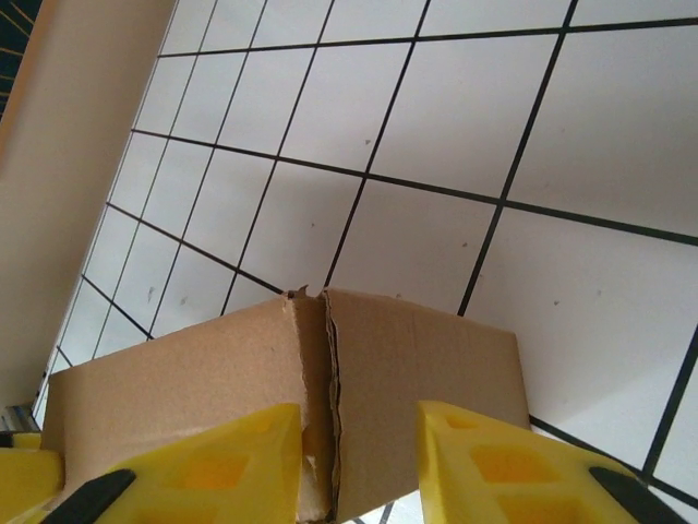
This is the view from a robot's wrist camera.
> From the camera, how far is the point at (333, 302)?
Maybe 10.7 cm.
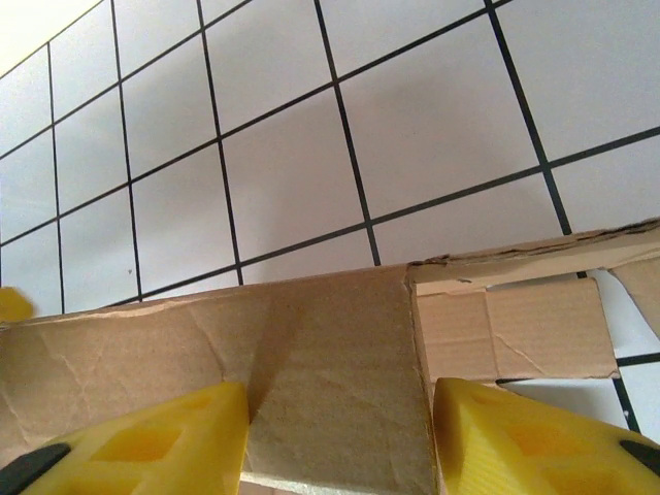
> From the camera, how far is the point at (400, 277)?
Maybe 7.8 cm.
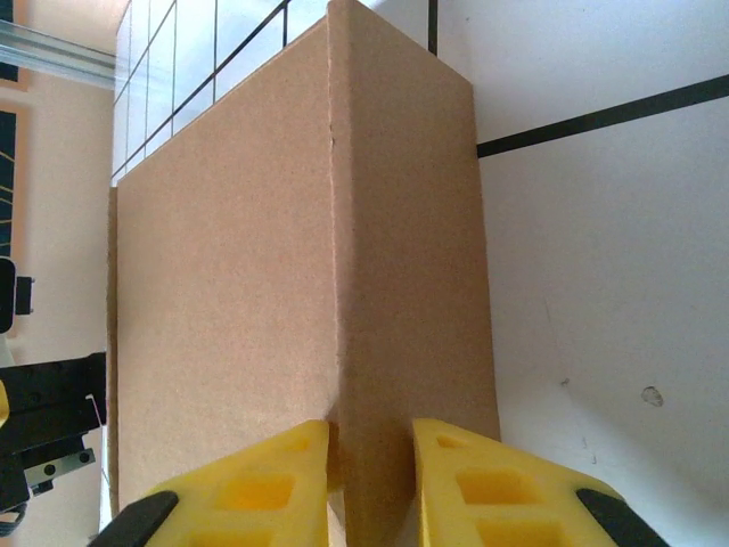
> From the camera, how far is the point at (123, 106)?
Maybe 55.6 cm.
